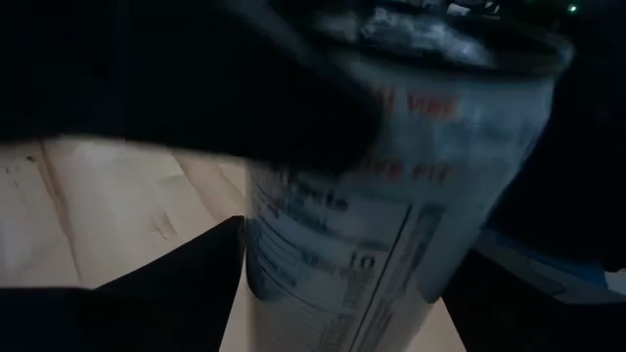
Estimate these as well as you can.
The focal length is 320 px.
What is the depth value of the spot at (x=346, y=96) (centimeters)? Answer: Roughly 4.5 centimeters from the viewpoint.
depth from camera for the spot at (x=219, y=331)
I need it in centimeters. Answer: The depth is 7.8 centimeters.
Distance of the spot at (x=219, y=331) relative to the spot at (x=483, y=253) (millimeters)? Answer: About 71 millimeters, straight-line.
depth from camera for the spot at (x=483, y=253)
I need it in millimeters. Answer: The depth is 83 millimeters.
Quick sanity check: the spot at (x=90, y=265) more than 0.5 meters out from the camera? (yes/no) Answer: no
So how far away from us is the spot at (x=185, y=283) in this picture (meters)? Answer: I'd say 0.060 meters.
